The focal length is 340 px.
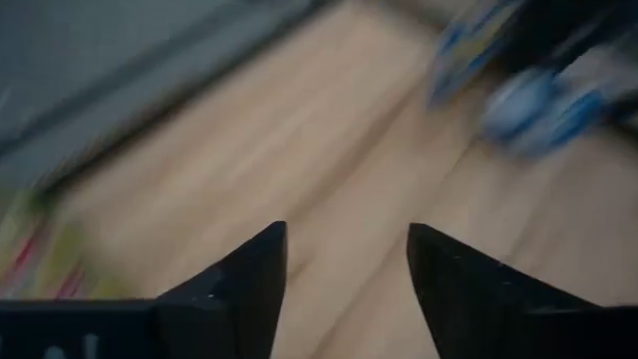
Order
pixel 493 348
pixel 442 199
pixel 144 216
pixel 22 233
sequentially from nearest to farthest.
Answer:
pixel 493 348
pixel 22 233
pixel 144 216
pixel 442 199

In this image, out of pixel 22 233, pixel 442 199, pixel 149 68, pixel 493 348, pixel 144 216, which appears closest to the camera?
pixel 493 348

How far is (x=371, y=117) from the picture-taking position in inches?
22.39

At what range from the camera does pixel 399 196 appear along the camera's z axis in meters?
0.504

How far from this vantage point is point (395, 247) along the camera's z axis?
46.5cm

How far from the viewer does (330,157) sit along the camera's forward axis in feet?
1.714

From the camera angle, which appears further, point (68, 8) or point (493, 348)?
point (68, 8)

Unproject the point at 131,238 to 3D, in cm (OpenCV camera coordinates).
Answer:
(-24.2, 7.6, 43.2)

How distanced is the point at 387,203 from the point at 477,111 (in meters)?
0.227

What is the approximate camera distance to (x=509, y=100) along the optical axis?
1.713ft

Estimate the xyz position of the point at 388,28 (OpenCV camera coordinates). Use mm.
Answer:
(143, -309, 685)

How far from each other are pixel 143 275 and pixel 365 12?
24.91 inches

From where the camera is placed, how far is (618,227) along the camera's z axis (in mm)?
519

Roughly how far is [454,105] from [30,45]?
74.4 cm

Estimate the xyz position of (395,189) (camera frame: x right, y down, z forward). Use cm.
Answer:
(11.6, 1.5, 50.9)

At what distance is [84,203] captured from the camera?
1.464 feet

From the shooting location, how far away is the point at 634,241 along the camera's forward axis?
511mm

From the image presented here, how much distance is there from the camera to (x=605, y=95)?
49.7 centimetres

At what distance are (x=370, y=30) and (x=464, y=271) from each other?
2.257ft

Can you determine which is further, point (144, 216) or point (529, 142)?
point (529, 142)

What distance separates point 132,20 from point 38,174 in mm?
341

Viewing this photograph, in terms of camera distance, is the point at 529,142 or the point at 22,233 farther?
the point at 529,142

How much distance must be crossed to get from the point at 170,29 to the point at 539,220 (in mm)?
712
